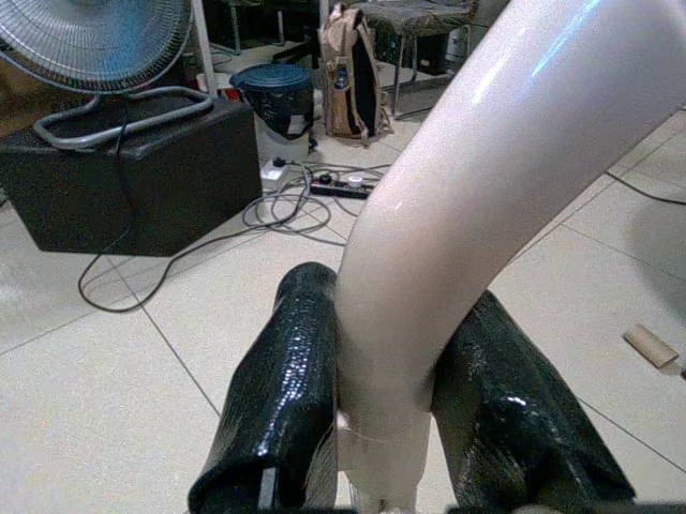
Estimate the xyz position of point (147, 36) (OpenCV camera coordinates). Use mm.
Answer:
(-422, -468, 931)

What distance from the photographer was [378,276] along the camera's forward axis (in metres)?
0.063

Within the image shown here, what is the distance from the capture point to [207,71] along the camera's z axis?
4.256ft

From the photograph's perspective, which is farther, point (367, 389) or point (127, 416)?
point (127, 416)

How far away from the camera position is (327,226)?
1168 mm

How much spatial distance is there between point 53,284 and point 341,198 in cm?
75.9

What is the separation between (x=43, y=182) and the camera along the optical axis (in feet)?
3.148

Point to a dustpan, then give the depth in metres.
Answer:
[473, 182], 0.057 metres

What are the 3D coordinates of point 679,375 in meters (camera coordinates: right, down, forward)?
(0.644, 0.234, 0.824)

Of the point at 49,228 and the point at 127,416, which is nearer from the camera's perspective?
the point at 127,416

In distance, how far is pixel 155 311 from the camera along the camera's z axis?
939 millimetres

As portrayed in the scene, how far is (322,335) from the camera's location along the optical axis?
2.53 inches

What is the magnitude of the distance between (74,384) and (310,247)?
57.3 cm

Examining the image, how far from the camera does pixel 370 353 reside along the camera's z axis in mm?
70

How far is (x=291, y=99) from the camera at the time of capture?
1.271 meters

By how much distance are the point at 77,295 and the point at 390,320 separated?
1.096 m

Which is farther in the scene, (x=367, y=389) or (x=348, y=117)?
(x=348, y=117)

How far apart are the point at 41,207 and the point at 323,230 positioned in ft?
2.192
